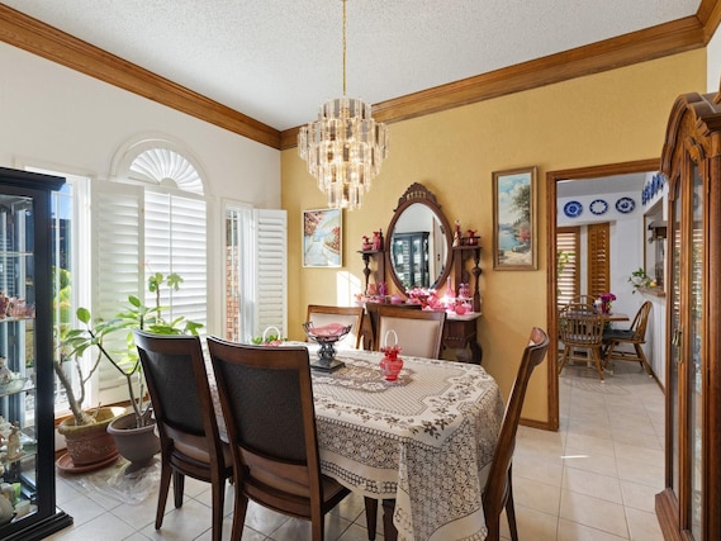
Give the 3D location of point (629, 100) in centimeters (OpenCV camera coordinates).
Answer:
(193, -122, 276)

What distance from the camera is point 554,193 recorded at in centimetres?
303

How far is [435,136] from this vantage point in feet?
11.4

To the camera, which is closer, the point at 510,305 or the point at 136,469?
the point at 136,469

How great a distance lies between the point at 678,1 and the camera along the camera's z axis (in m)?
2.33

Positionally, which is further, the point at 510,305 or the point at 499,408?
the point at 510,305

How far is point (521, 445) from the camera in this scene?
282cm

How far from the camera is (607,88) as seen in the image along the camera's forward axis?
282 cm

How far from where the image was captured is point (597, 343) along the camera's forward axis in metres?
4.45

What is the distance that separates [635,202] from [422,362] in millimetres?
5522

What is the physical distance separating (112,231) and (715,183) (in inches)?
133

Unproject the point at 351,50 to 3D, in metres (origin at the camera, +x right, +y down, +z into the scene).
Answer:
(-0.06, -1.58, 2.74)

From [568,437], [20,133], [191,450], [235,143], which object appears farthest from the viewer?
[235,143]

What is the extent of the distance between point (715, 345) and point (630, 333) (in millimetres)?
4198

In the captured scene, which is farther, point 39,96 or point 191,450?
point 39,96

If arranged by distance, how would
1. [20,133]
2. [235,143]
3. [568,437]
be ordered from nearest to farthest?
1. [20,133]
2. [568,437]
3. [235,143]

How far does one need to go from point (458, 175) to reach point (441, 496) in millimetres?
2723

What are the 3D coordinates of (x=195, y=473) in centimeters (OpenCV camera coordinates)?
(-77, 95, 178)

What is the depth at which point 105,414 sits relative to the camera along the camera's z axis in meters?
2.66

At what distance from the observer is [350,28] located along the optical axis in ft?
8.18

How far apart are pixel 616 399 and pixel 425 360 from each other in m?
2.78

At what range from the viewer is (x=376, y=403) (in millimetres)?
1513

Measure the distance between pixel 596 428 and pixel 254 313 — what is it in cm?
324
